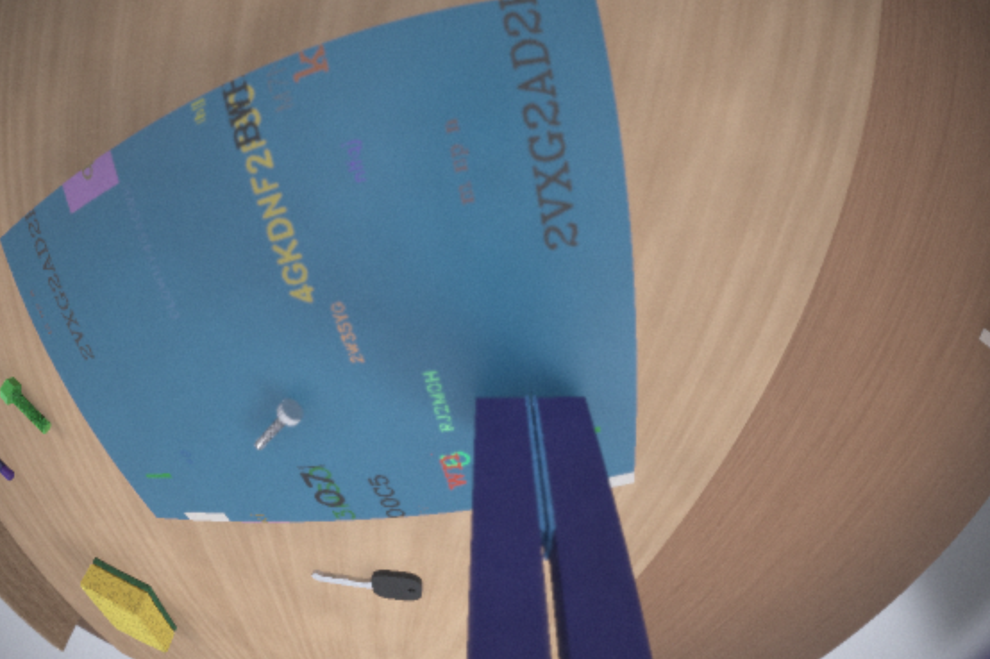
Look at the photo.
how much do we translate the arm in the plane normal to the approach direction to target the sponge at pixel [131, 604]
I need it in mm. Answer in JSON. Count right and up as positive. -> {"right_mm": -266, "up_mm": -196}
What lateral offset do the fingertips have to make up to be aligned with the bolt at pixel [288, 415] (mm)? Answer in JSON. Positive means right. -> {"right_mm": -64}
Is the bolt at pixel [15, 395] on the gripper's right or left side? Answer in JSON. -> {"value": "left"}
